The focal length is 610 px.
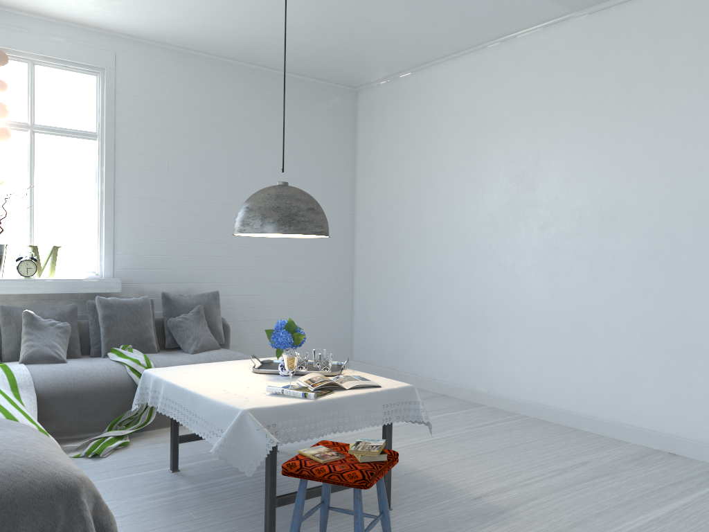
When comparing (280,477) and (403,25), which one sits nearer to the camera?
(280,477)

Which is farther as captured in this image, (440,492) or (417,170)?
(417,170)

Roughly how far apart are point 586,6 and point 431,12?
4.35ft

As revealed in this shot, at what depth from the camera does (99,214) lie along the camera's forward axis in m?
6.16

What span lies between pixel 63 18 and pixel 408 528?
5.46 metres

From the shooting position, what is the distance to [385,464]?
2.72 m

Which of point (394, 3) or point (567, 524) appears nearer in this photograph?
point (567, 524)

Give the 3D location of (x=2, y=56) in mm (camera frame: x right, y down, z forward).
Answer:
(-3113, -1951, 5429)

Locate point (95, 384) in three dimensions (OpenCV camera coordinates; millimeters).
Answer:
(-2052, 854, 4872)

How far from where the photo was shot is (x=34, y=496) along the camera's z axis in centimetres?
262

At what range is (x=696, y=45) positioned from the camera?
4.64 metres

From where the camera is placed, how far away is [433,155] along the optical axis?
6873 mm

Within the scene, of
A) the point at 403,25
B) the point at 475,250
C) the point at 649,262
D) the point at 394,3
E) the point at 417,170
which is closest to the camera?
the point at 649,262

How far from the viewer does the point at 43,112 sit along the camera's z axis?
5.86 metres

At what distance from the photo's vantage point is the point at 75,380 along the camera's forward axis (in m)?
4.82

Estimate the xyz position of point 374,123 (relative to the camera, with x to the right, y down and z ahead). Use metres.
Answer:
(0.26, -1.92, 7.70)

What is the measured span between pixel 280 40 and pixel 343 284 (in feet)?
10.2

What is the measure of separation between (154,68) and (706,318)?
5639 millimetres

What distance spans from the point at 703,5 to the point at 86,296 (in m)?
5.91

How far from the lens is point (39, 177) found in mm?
5856

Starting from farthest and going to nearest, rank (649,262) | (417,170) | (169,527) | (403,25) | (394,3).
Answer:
1. (417,170)
2. (403,25)
3. (394,3)
4. (649,262)
5. (169,527)

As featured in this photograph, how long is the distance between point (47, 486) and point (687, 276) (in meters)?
4.47

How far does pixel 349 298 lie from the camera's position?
806 cm
